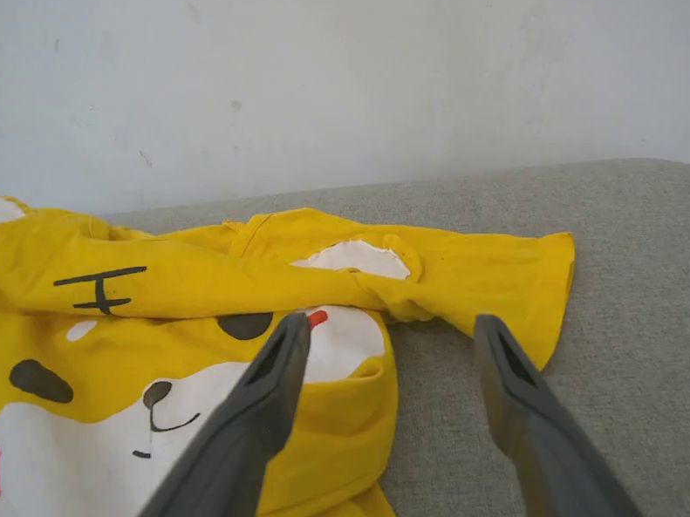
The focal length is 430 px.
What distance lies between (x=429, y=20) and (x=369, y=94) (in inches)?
3.47

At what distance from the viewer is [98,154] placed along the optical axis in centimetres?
51.6

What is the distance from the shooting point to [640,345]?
199 mm

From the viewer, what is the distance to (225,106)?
464mm

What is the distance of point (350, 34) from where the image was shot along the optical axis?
1.331ft

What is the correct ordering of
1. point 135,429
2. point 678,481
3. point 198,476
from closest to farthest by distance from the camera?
point 198,476
point 678,481
point 135,429

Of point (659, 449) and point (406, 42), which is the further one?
point (406, 42)

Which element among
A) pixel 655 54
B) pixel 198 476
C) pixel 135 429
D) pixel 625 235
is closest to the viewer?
pixel 198 476

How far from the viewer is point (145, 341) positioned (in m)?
0.239

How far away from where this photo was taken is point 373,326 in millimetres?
197

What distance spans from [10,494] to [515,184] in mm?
352

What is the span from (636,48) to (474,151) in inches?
6.97

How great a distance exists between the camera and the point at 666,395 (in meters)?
0.177

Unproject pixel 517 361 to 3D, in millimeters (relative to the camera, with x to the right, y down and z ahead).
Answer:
(38, 23, 92)

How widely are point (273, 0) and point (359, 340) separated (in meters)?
0.345

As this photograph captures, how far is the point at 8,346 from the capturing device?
24.2 centimetres

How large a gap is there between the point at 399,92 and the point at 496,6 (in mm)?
115

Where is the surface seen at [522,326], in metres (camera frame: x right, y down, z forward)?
(0.090, 0.034, 0.212)

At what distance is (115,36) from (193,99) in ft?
0.275

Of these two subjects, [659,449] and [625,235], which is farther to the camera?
[625,235]

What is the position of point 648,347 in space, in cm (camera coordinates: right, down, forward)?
(14.9, 4.4, 19.8)

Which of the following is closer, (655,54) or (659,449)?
(659,449)

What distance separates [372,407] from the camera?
0.528ft
